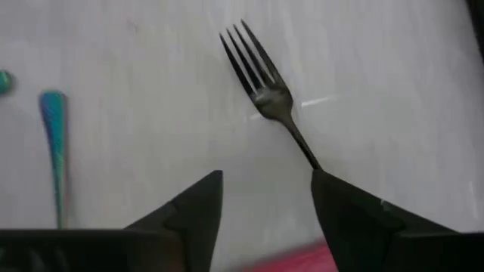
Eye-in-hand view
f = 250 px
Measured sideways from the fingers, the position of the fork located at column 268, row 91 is 0.006 metres to the right.
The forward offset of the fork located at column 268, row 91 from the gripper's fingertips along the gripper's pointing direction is 0.070 metres.
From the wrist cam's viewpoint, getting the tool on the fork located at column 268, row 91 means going up.
